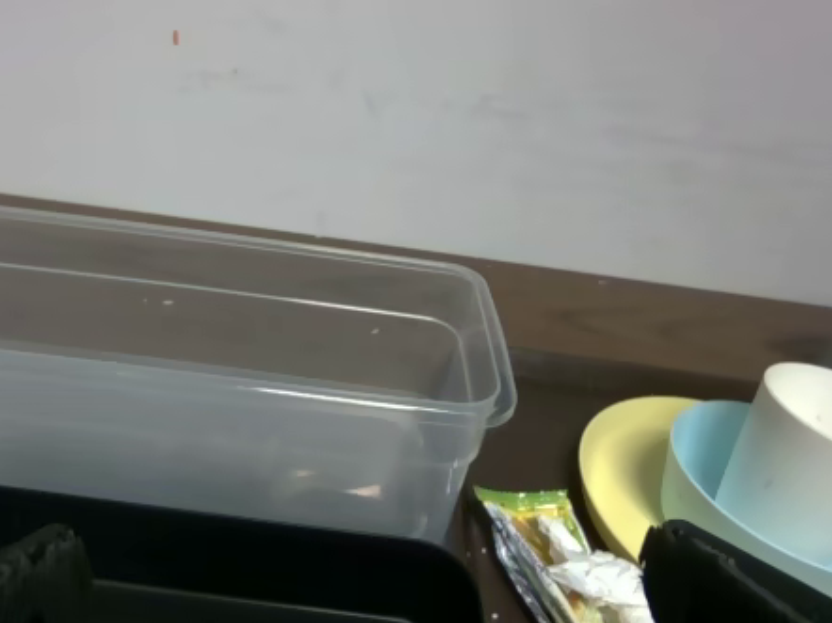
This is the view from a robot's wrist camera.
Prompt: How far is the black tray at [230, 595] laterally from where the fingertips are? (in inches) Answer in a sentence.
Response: The lateral move that lines the hand up with the black tray at [230, 595] is 2.2 in to the left.

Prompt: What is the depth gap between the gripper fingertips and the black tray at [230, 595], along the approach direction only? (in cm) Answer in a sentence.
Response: To be level with the black tray at [230, 595], the gripper must still advance 11.7 cm.

